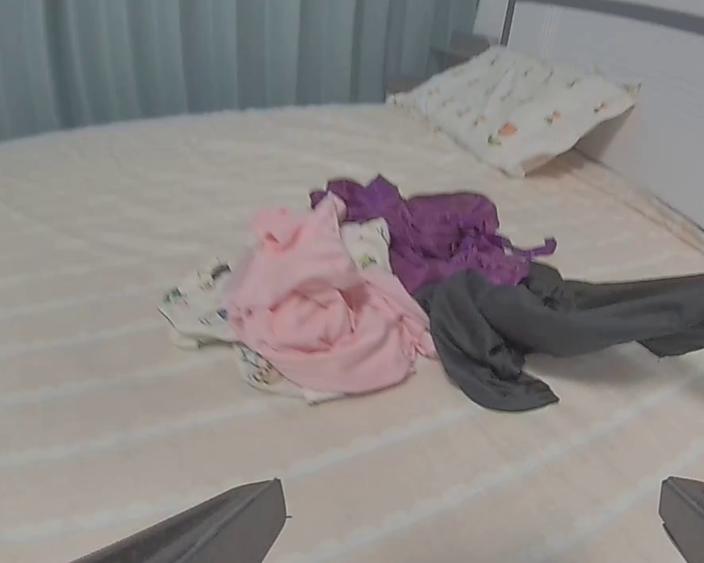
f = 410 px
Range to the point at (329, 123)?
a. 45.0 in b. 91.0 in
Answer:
a.
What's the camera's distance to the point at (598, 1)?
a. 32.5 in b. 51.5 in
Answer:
a.
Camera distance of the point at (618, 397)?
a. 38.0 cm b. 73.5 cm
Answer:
a.
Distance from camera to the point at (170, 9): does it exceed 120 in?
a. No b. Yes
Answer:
a.
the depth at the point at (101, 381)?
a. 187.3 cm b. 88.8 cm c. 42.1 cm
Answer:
c.
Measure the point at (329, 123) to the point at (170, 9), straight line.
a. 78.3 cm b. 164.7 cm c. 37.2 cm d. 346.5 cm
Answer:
a.
